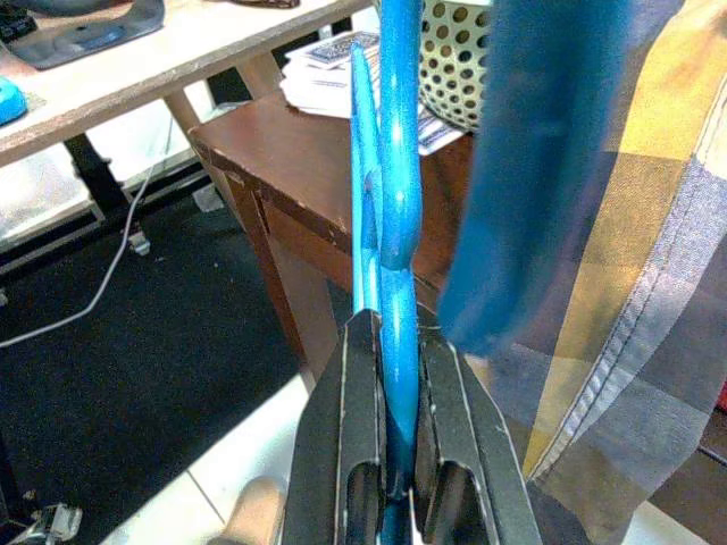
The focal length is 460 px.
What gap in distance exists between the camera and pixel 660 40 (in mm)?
134

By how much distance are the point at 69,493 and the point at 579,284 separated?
109.9 centimetres

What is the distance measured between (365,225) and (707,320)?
0.354ft

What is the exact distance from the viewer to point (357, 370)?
3.13 inches

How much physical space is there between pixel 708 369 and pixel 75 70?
1.756 feet

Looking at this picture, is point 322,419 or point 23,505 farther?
point 23,505

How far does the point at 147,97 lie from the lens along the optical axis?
411 millimetres

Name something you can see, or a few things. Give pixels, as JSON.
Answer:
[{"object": "bright blue hanger", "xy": [399, 194]}]

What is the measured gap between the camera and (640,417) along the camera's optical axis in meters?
0.149

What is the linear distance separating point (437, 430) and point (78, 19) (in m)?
0.553

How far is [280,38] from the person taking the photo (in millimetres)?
459

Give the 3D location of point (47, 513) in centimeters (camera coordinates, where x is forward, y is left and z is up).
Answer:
(82.2, 55.6, -43.0)

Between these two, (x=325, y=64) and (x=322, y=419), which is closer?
(x=322, y=419)

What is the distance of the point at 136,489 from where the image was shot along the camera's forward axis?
35.90 inches

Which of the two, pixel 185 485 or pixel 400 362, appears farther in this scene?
pixel 185 485

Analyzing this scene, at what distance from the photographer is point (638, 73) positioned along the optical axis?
13.6cm

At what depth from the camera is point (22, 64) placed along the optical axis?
0.477 metres

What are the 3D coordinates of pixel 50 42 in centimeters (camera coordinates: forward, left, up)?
(45.0, 30.1, 22.1)
